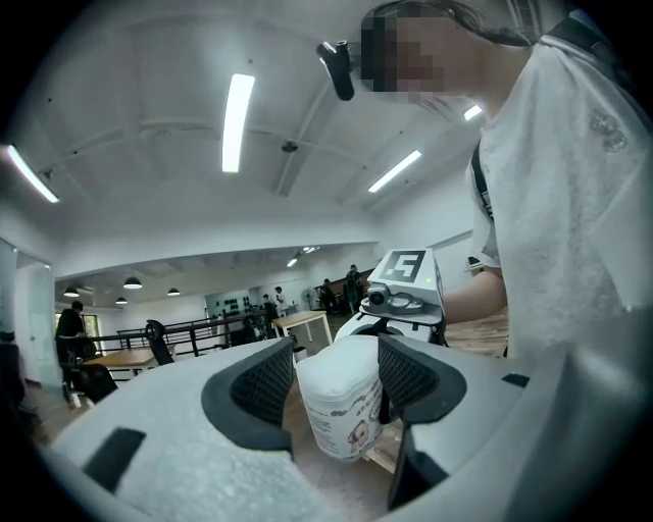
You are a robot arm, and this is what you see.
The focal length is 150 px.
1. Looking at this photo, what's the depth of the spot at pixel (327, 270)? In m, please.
Roughly 5.259 m from the viewpoint.
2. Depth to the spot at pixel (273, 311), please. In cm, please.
Close to 329.8 cm.
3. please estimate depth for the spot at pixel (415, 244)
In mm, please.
The depth is 3704 mm.
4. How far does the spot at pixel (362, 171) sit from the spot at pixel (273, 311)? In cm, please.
My estimate is 369.4 cm.
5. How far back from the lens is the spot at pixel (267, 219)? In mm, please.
Its depth is about 2801 mm.
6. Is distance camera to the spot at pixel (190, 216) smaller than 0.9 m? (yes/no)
no
